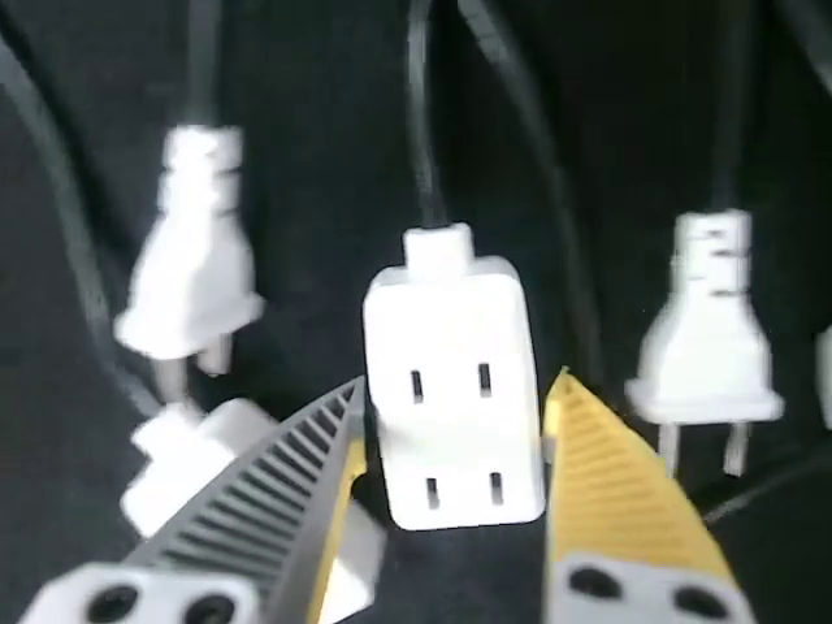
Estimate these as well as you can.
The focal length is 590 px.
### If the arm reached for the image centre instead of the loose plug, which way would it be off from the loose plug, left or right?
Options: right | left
left

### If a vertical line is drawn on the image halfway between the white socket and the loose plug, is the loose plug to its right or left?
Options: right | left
right

